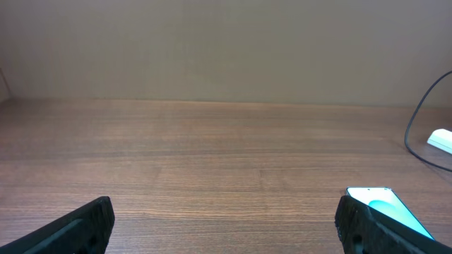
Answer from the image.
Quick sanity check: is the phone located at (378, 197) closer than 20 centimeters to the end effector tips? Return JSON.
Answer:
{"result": false}
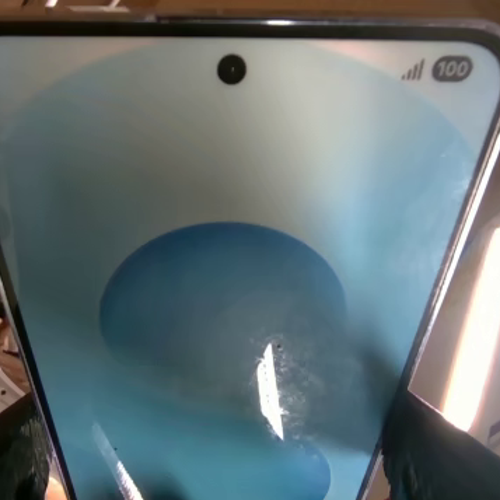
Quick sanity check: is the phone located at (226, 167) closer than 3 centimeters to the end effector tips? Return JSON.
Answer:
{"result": false}
